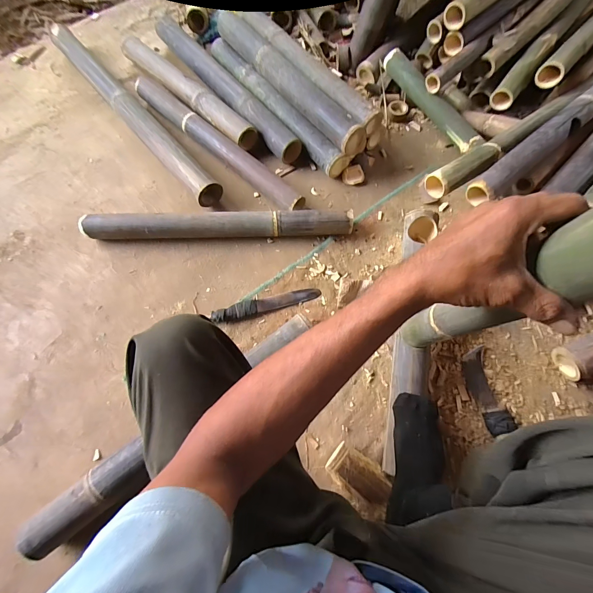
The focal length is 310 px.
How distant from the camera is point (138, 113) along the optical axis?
0.874 m

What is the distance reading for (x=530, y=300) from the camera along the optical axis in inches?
9.82

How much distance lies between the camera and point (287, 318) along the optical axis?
2.397ft

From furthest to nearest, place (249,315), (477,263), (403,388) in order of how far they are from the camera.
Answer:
1. (249,315)
2. (403,388)
3. (477,263)

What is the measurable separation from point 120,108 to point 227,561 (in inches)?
40.98

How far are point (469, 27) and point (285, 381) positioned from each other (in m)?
1.082

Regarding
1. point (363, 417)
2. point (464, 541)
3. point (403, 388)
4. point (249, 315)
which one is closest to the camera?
point (464, 541)

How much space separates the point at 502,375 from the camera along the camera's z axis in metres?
0.676

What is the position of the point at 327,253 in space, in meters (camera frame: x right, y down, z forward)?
(0.079, -0.107, 0.788)

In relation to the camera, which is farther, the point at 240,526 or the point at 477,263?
the point at 240,526

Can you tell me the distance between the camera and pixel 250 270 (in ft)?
2.565

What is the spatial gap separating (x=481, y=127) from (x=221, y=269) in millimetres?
787

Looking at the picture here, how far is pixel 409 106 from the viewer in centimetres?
94.3

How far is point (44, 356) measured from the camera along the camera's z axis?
0.689 m

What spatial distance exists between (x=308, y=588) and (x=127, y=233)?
30.32 inches

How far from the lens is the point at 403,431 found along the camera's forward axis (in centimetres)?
53.9

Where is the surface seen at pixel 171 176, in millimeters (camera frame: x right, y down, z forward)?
(-344, -331, 860)

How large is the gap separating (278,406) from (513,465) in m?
0.232

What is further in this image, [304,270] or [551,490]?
[304,270]

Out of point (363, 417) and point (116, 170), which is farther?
point (116, 170)

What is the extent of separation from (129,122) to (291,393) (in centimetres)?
95.0

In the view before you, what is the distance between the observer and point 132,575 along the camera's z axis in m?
0.164

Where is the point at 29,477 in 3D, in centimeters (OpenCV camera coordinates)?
(-50.9, 34.5, 59.6)
